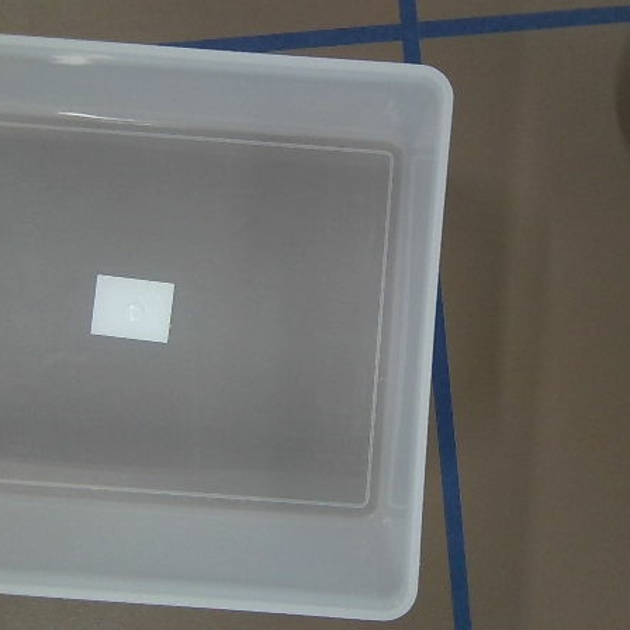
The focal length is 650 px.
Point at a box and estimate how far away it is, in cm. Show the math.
Pixel: (419, 307)
Edge pixels: (133, 602), (173, 48)
Size in the image = √((173 − 133)² + (602 − 48)²) = 555 px
Physical size ≈ 24.1 cm
Depth = focal length × physical size / size in the image = 650 × 24.1 / 555 = 28.2 cm
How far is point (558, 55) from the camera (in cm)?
38.1
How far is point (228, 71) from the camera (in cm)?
29.0
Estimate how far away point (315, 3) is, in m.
0.379
